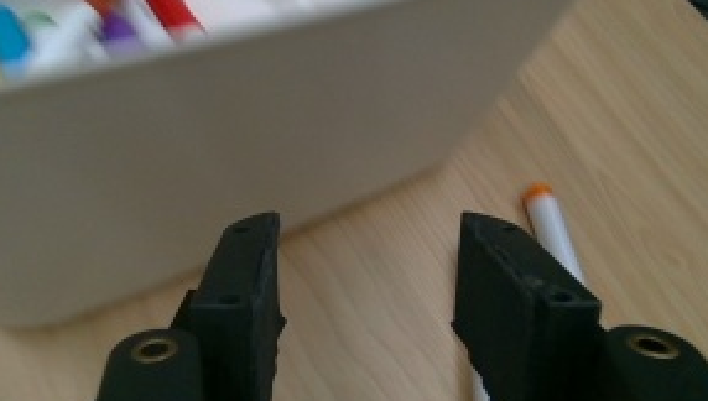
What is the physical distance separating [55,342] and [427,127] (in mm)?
172

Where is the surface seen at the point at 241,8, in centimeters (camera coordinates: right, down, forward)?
(-6.4, -10.9, 30.6)

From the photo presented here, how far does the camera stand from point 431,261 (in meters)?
0.265

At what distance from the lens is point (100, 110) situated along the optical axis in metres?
0.105

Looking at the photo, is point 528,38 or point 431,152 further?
point 431,152

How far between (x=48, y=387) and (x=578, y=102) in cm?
32.3

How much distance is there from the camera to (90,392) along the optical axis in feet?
0.657

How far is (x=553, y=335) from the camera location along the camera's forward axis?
73mm

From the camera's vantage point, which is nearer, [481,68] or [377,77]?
[377,77]

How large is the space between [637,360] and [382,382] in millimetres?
178

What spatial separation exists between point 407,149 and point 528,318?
160mm

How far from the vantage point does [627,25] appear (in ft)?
1.288

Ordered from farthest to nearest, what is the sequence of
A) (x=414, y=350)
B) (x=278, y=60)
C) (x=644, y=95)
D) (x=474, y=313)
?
1. (x=644, y=95)
2. (x=414, y=350)
3. (x=278, y=60)
4. (x=474, y=313)

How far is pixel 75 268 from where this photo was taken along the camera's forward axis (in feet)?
0.546

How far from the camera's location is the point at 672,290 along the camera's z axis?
0.959ft

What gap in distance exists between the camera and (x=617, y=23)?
0.391 metres

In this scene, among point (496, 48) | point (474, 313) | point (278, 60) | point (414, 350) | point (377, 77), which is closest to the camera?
point (474, 313)

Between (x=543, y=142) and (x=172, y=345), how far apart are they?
291mm

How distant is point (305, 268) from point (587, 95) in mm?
220

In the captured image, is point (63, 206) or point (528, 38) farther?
point (528, 38)

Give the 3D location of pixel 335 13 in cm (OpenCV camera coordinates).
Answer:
(-0.4, -4.0, 11.6)

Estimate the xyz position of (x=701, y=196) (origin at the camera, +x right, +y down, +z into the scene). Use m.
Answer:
(0.207, -0.002, 0.331)

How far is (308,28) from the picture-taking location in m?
0.115
